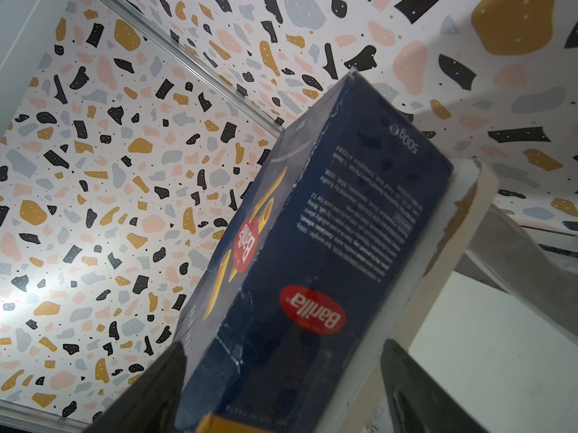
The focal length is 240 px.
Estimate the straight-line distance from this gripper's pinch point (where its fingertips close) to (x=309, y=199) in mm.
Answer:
59

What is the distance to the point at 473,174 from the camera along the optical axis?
0.124m

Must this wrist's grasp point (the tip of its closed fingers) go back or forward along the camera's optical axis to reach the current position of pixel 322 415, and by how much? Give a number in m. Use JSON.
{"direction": "forward", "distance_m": 0.024}

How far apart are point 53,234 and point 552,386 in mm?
994

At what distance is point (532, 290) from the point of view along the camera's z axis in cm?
16.7

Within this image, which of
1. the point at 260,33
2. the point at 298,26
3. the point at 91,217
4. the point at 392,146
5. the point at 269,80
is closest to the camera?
the point at 392,146

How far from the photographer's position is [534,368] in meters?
0.277

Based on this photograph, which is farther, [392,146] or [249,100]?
[249,100]

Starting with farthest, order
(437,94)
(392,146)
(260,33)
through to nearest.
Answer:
1. (260,33)
2. (437,94)
3. (392,146)

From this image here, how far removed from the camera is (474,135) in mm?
309

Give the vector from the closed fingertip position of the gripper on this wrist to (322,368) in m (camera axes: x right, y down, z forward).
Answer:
(0.019, 0.017, 0.021)

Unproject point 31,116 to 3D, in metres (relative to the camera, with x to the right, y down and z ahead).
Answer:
(-0.637, -0.233, 0.584)

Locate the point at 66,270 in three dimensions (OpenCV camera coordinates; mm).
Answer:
(-618, 140, 663)

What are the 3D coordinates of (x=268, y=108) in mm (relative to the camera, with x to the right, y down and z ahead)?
(-55, -270, 641)

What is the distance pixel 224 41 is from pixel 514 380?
25.69 inches

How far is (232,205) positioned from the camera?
750mm

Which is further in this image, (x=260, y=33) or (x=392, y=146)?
(x=260, y=33)

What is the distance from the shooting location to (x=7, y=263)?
0.624 meters

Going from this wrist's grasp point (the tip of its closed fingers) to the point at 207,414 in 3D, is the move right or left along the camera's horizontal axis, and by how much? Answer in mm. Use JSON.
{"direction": "left", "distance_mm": 31}

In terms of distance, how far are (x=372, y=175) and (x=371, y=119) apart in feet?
0.078

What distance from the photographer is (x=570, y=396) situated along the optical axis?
0.813ft

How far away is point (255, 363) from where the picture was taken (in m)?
0.106

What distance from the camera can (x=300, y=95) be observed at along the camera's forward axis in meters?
0.476

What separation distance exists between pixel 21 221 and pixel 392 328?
2.960 ft

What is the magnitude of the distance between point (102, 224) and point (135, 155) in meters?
0.203

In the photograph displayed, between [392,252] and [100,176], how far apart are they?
0.778 m

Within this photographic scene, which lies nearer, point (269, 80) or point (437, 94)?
point (437, 94)
